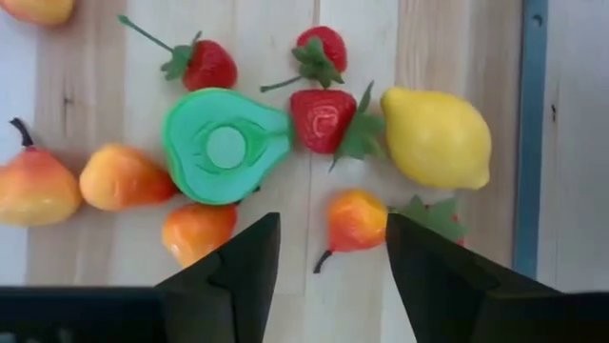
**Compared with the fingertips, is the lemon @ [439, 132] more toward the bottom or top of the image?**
top

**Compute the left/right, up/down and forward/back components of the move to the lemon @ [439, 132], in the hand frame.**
right: 4.9cm, then up: 2.4cm, then forward: 4.0cm

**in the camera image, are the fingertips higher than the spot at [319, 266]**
yes

